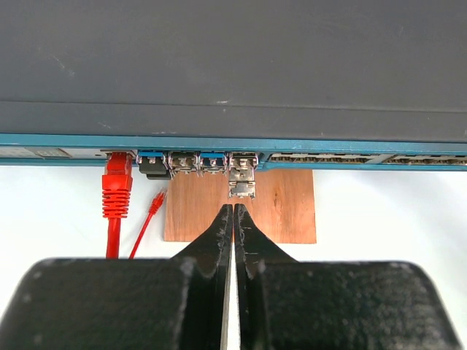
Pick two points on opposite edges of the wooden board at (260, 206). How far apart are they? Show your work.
Real size ≈ 21.9 cm
Endpoints: (167, 206), (314, 206)
Apparent size = 314 − 167 = 147 px
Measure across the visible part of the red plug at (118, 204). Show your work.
Real size ≈ 1.3 cm
Endpoints: (103, 204), (128, 205)
Apparent size = √((128 − 103)² + (205 − 204)²) = 25 px
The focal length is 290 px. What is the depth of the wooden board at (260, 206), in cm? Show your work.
Distance = focal length × real size ÷ apparent size = 290 × 21.9 ÷ 147 = 43.2 cm
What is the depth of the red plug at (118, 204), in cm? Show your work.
Distance = focal length × real size ÷ apparent size = 290 × 1.3 ÷ 25 = 15.1 cm
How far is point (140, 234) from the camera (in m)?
0.412
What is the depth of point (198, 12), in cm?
14.5
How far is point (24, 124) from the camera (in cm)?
12.7
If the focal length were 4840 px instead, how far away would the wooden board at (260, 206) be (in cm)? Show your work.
Distance = focal length × real size ÷ apparent size = 4840 × 21.9 ÷ 147 = 721.1 cm
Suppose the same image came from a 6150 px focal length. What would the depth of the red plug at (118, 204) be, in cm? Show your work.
Distance = focal length × real size ÷ apparent size = 6150 × 1.3 ÷ 25 = 319.8 cm
